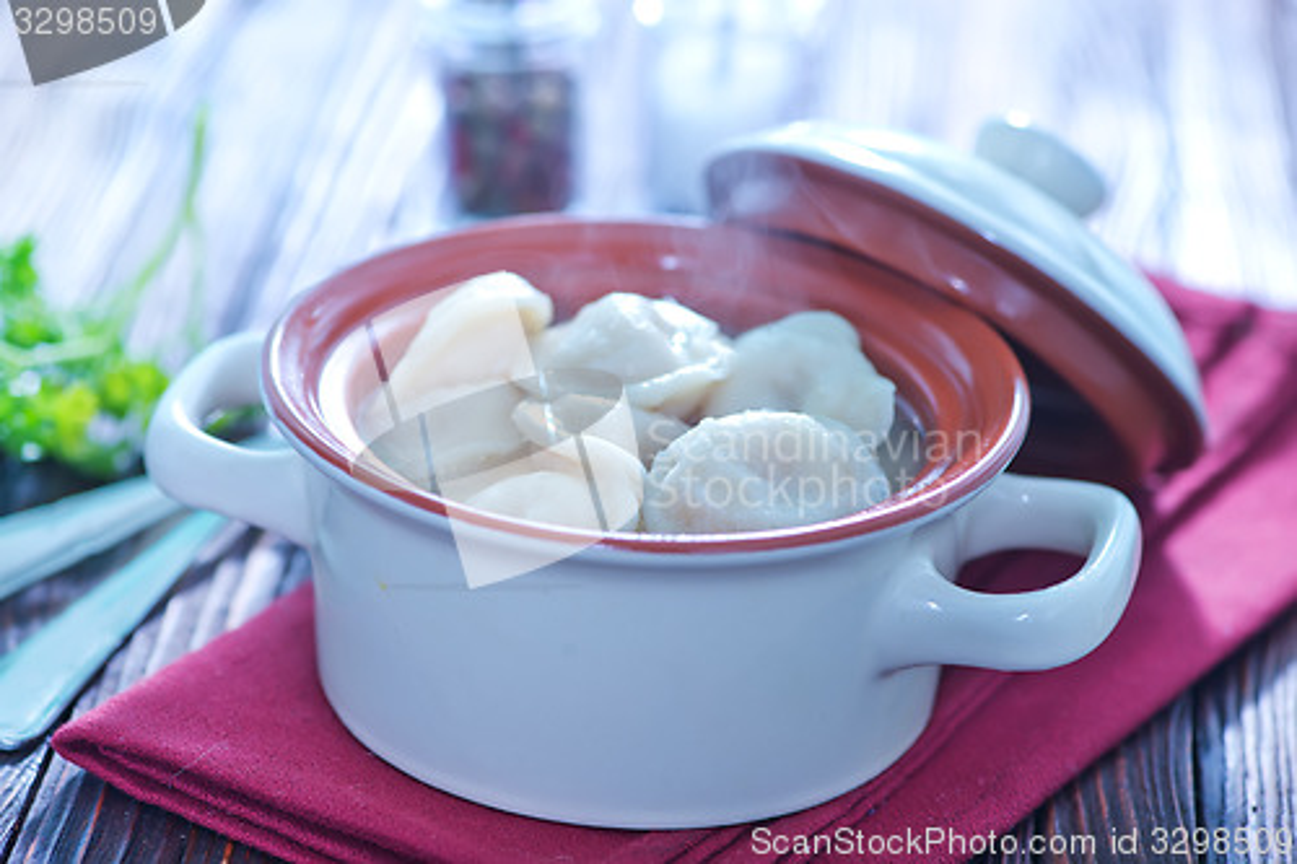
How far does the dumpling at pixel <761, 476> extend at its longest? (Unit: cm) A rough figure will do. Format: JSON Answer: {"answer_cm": 4}
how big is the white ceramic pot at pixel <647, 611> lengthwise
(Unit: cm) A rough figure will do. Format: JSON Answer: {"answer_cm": 16}
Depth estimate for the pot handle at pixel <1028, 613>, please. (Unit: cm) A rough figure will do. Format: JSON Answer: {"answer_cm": 37}
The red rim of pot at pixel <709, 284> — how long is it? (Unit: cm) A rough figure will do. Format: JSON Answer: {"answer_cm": 14}
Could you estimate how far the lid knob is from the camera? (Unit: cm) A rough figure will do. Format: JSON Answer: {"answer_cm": 48}
